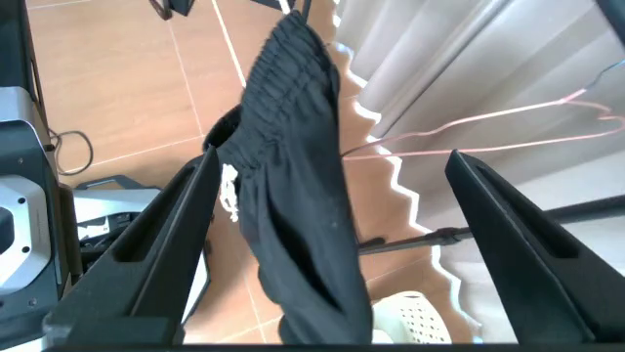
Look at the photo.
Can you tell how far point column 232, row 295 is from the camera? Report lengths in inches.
Approximately 49.9 in.
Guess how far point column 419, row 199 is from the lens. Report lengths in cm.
Approximately 152.1 cm.
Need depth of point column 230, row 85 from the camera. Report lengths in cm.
Approximately 151.5 cm.
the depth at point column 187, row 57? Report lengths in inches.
Approximately 58.8 in.
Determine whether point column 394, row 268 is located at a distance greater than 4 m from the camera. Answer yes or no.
No.
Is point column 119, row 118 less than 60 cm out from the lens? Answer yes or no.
No.
